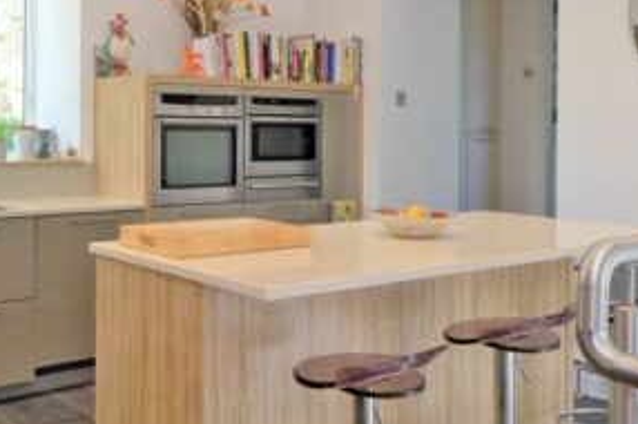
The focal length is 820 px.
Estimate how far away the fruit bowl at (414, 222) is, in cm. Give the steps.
Endpoints: (379, 221), (450, 221)
Physical span: about 23.1 cm
Apparent span = 450 - 379 = 71 px
Depth = focal length * physical span / apparent span = 820 * 23.1 / 71 = 266.8 cm
